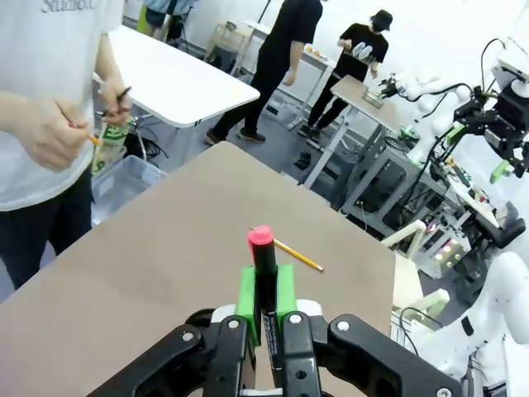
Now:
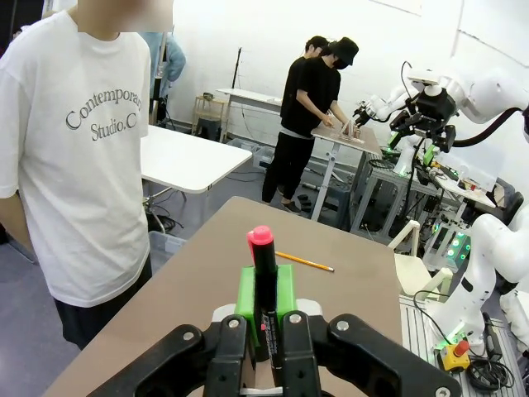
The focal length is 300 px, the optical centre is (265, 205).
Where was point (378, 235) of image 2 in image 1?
[371, 217]
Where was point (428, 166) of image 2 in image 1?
[442, 161]
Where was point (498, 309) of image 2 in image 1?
hidden
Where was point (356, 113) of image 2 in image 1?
[383, 83]
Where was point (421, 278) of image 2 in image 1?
[411, 289]
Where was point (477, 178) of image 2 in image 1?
[490, 191]
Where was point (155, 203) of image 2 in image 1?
[144, 124]
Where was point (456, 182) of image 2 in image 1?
[467, 188]
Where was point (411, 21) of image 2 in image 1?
[464, 12]
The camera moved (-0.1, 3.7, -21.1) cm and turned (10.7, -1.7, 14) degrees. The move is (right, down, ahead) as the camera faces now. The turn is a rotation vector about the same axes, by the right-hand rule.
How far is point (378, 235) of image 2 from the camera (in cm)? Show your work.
Same point in image 1: (371, 217)
Lens distortion: too large to triangulate
Depth by eye ≈ 258.4 cm
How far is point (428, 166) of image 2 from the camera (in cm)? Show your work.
Same point in image 1: (442, 161)
Lens distortion: too large to triangulate
Depth by eye ≈ 255.8 cm
